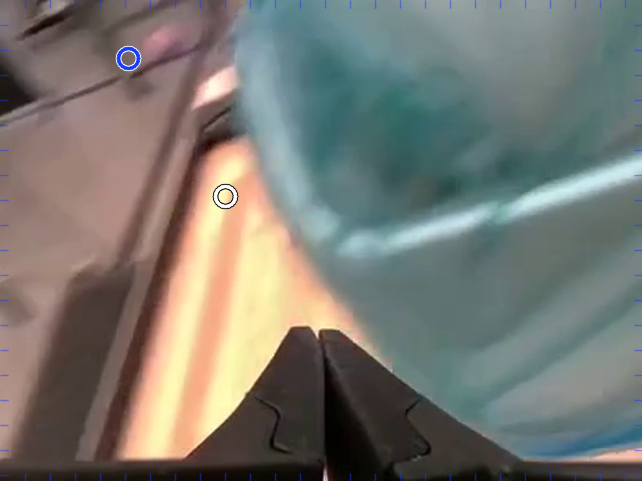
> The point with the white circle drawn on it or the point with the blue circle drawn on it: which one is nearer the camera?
The point with the white circle drawn on it
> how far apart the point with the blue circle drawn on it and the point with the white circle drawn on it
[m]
2.73 metres
